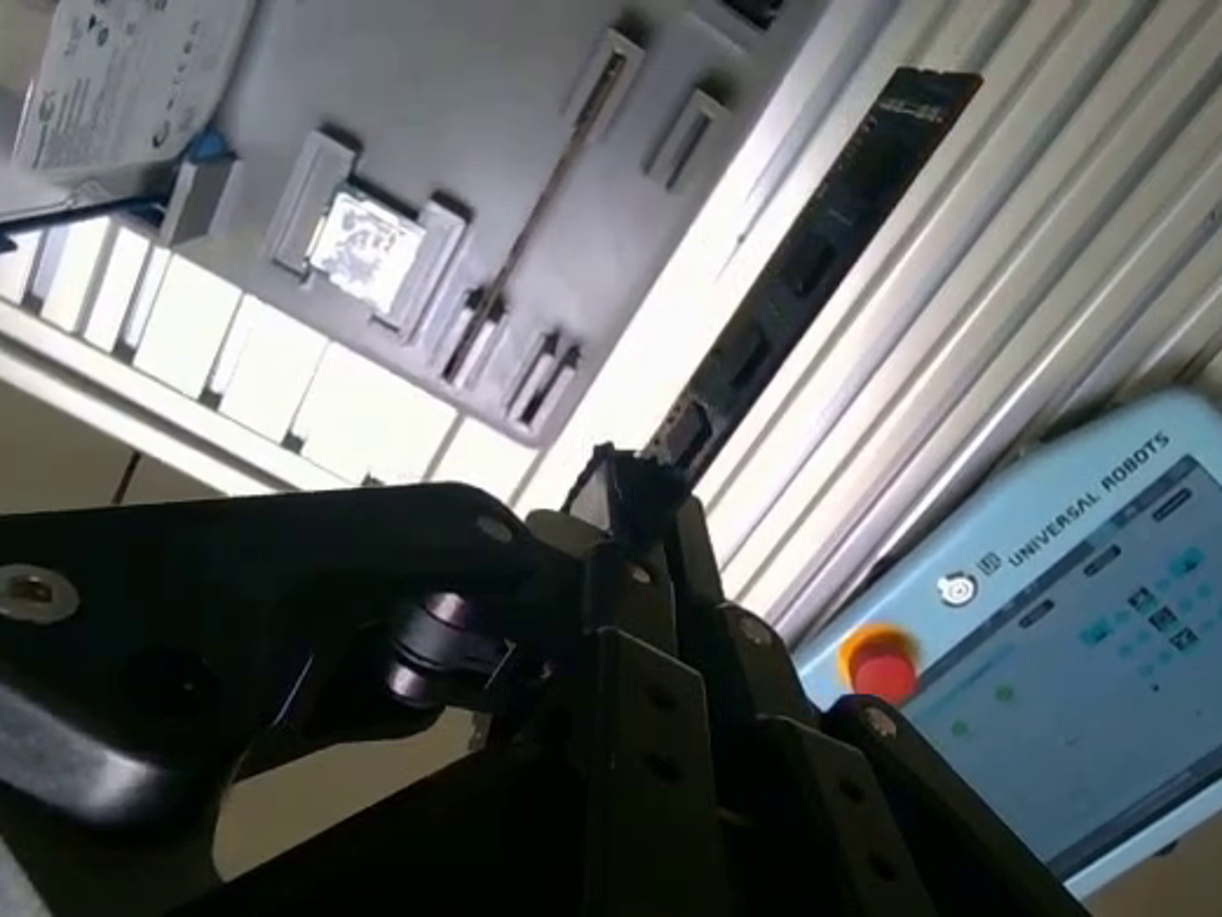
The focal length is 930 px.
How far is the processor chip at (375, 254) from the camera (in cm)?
33.7
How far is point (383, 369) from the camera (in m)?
0.400
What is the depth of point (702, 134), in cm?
33.4
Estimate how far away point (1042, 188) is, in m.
0.362
